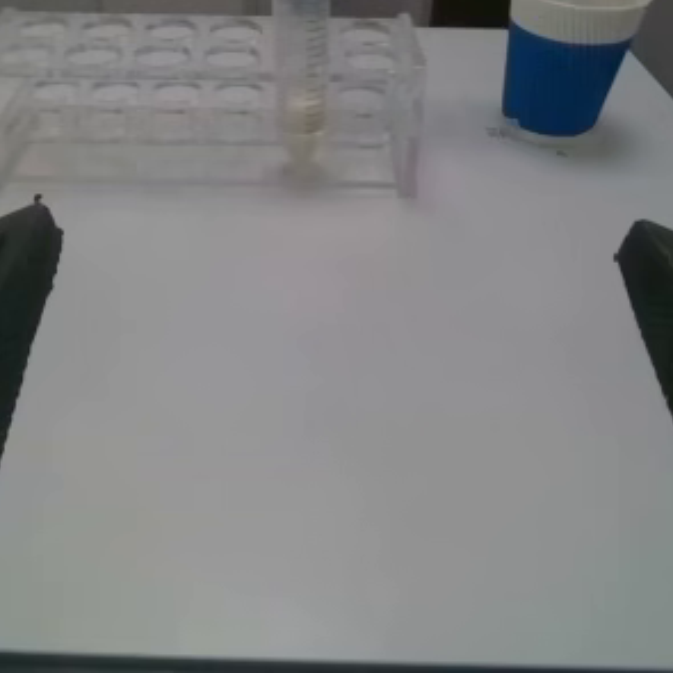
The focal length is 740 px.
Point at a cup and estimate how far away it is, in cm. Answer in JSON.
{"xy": [580, 3], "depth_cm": 43.3}
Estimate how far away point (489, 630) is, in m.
0.23
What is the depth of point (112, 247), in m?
0.38
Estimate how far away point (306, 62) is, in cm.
38.2
